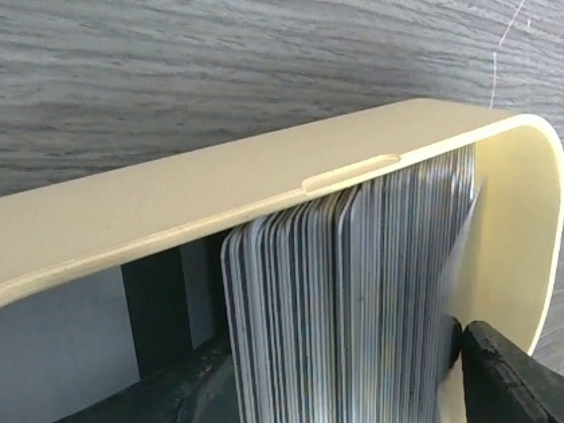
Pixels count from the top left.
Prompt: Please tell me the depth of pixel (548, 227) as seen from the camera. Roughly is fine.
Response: Roughly 173 mm.

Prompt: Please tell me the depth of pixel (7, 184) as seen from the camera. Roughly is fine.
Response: Roughly 115 mm.

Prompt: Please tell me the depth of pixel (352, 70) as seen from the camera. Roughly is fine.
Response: Roughly 161 mm.

